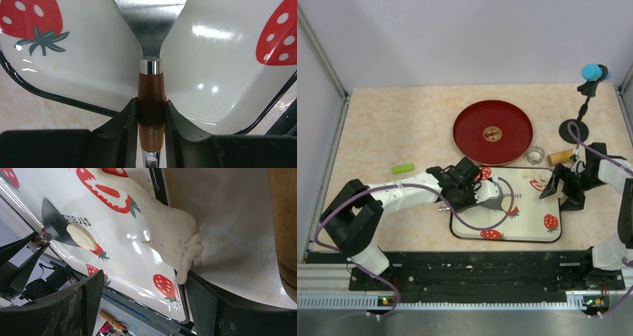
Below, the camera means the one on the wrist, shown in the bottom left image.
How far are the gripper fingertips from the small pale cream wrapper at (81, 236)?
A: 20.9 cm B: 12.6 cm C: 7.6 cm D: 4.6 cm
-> B
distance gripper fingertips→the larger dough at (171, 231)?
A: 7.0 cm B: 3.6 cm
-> A
